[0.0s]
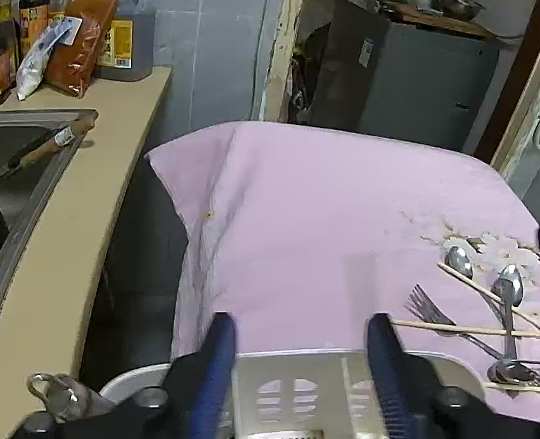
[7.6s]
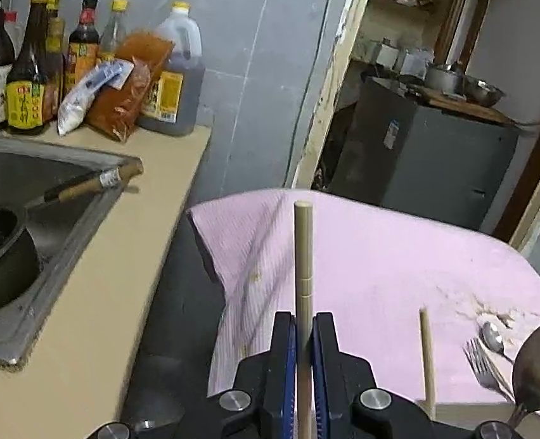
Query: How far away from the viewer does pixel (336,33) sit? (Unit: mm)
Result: ~725 mm
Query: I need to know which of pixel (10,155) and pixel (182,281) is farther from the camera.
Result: pixel (182,281)
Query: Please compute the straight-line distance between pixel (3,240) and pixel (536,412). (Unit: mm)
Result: ~594 mm
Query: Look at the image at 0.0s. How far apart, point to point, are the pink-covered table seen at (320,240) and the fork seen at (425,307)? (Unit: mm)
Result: ~133 mm
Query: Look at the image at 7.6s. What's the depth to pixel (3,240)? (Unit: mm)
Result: ~450 mm
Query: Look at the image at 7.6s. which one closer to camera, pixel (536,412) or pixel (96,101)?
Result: pixel (536,412)
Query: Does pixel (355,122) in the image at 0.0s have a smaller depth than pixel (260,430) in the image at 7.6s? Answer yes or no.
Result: no
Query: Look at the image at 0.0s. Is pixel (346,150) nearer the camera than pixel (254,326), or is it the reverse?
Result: pixel (254,326)
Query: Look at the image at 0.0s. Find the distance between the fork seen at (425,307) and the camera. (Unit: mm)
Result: ~373 mm
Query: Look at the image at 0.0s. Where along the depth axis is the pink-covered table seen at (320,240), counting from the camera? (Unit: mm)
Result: ~422 mm
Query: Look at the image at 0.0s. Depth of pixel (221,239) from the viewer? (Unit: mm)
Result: ~405 mm
